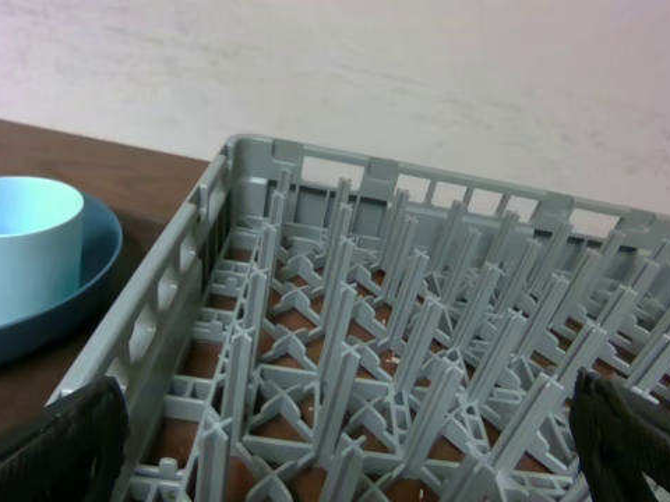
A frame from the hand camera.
If the gripper sweeps from the far right of the camera view to the far left, does it pass the light blue cup at (14, 244) after or before passing its current position?
A) before
B) after
Answer:
B
To put the rack at (452, 364) dead centre, is aiming the camera a bit more to the right the correct fix?
A) no
B) yes
Answer:
B
